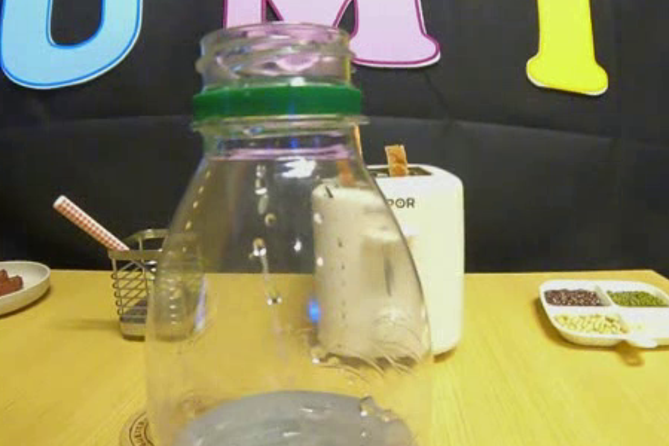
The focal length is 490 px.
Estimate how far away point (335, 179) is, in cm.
8.7
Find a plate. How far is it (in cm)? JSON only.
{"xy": [654, 324], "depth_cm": 36.2}
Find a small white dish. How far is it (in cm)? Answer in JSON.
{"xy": [27, 269], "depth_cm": 67.8}
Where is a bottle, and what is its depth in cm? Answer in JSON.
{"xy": [284, 344], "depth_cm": 8.5}
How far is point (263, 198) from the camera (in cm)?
8.5
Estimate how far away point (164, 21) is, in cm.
64.7
